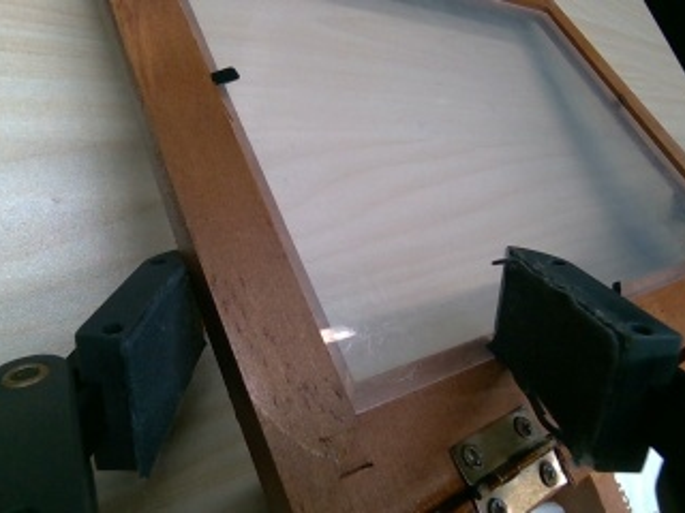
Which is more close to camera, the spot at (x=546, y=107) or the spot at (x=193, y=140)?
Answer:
The spot at (x=193, y=140).
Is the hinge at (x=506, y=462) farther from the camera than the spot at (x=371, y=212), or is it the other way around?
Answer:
The spot at (x=371, y=212).
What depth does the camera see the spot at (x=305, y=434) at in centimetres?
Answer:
7.0 cm.
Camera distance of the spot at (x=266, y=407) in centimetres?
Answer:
6.6 cm.
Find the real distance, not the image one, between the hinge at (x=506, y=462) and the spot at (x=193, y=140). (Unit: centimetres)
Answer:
8.1 cm.
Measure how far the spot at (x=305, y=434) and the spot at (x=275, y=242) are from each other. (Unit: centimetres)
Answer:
3.1 cm.
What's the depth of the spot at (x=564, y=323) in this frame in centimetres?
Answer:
7.8 cm.
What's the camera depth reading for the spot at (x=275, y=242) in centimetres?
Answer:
7.7 cm.
